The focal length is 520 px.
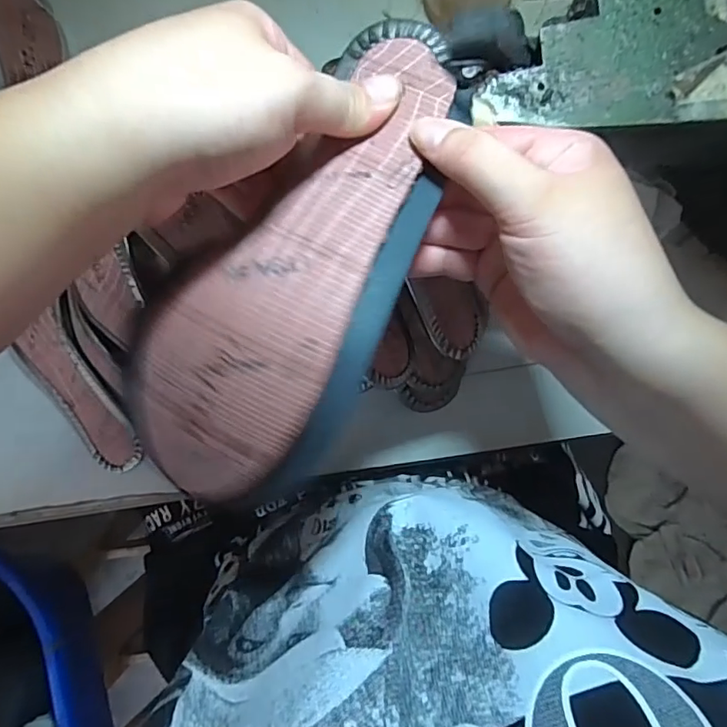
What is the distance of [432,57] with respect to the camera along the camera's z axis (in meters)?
0.216

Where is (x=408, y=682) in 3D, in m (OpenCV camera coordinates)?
(0.019, 0.134, 0.217)

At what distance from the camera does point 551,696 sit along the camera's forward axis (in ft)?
0.606

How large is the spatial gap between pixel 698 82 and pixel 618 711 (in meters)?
0.242

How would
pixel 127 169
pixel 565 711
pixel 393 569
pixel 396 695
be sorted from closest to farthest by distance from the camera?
pixel 127 169, pixel 565 711, pixel 396 695, pixel 393 569

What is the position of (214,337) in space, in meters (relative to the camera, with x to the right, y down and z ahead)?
(-0.059, -0.010, 0.204)

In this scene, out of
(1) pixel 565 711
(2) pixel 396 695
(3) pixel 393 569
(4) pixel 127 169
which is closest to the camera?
(4) pixel 127 169

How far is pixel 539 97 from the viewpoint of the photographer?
22.0 cm

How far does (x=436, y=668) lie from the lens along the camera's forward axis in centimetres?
22.7

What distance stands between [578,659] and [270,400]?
0.491 feet

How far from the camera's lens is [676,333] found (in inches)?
7.16

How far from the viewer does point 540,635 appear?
20.4 centimetres

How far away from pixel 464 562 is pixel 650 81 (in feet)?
0.750

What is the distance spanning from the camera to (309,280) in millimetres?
200

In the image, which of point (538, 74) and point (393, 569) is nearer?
point (538, 74)

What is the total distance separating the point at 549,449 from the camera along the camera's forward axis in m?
0.470

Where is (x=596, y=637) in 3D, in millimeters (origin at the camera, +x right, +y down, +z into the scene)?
(89, 104, 197)

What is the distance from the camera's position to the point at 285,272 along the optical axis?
0.201 meters

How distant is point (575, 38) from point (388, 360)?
8.41 inches

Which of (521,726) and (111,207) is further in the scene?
(521,726)

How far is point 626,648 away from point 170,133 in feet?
0.770

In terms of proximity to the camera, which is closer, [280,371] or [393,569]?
[280,371]

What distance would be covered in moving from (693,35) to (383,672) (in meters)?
0.287
